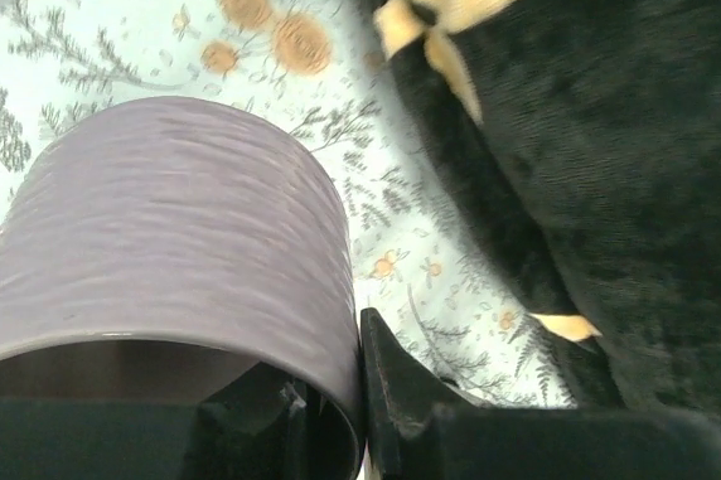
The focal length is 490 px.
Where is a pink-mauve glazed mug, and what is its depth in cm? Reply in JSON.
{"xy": [167, 255], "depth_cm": 8.6}
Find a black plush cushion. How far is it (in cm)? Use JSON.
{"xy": [599, 182], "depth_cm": 23.5}
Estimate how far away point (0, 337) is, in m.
0.076
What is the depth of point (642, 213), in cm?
23.2
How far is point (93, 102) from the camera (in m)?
0.271
